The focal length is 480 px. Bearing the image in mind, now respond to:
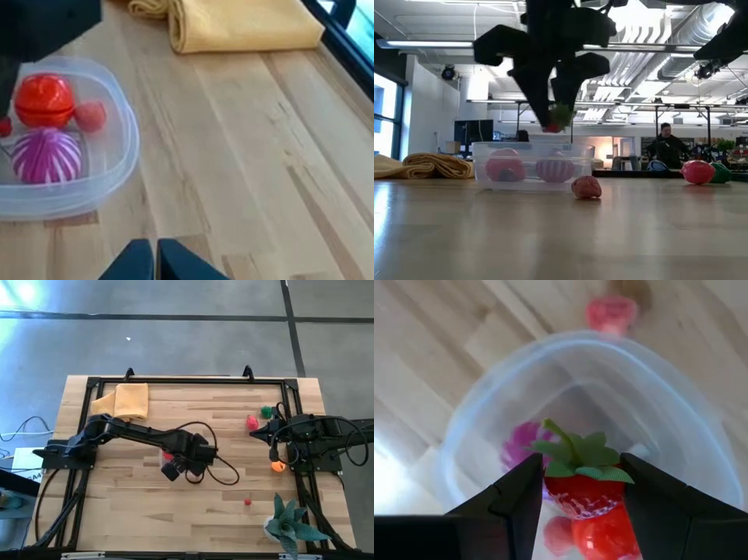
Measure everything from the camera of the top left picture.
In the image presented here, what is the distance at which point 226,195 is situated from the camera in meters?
0.418

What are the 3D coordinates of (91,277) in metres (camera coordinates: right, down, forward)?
(-0.069, 0.099, 0.331)

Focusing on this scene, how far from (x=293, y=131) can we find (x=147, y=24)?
0.792 ft

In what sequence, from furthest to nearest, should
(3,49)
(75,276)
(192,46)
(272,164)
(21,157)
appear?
(192,46), (272,164), (21,157), (75,276), (3,49)

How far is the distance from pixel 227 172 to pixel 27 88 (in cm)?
19.3

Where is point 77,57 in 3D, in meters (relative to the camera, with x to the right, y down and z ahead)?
(-0.125, -0.093, 0.534)

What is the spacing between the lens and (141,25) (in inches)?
24.34

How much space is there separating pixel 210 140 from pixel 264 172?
0.060 meters

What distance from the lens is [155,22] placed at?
0.627m

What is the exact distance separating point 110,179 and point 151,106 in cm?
12.8

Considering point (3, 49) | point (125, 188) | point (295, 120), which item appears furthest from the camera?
point (295, 120)

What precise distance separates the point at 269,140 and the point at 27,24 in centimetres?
30.4

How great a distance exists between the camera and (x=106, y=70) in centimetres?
50.9

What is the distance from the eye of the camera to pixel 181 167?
43.4cm

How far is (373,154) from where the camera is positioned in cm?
49.5

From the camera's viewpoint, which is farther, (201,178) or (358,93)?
(358,93)

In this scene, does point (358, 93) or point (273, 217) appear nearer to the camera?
point (273, 217)

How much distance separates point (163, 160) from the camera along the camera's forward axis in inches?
17.20

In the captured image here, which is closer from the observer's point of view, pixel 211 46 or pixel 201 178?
pixel 201 178

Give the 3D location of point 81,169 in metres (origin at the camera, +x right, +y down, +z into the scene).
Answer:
(-0.093, 0.026, 0.407)

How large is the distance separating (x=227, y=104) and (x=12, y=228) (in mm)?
266

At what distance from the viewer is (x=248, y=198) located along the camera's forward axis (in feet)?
1.376

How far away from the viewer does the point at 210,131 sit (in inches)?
18.90
